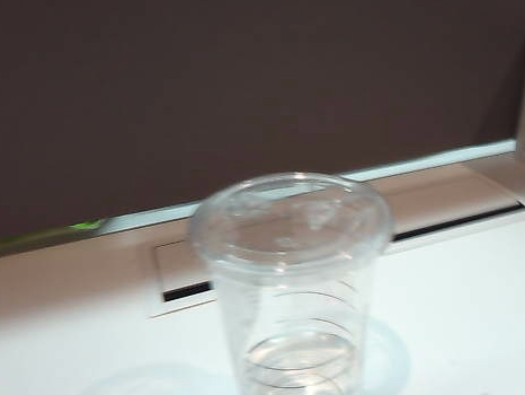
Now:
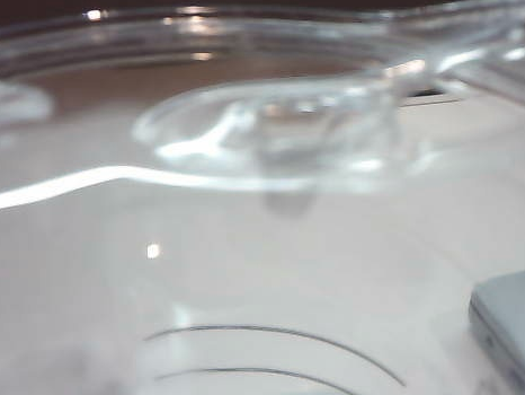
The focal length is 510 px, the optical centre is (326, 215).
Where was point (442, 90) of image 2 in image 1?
hidden
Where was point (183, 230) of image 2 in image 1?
out of view
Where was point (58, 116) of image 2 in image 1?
out of view
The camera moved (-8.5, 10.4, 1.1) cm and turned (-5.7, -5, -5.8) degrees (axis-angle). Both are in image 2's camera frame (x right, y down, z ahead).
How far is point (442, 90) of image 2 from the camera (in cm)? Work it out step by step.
Match in image 1: hidden, so can't triangulate
Estimated depth ≈ 45.6 cm
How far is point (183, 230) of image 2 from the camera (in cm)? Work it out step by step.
Match in image 1: out of view, so can't triangulate
Estimated depth ≈ 27.3 cm
